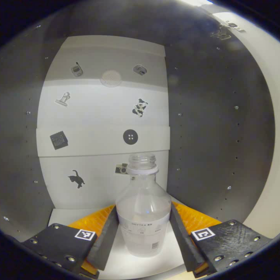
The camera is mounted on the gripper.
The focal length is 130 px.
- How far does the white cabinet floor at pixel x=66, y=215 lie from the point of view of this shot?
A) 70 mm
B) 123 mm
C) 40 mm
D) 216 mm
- D
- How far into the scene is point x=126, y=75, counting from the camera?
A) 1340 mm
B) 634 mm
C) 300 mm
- C
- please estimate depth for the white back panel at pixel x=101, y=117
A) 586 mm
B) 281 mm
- B
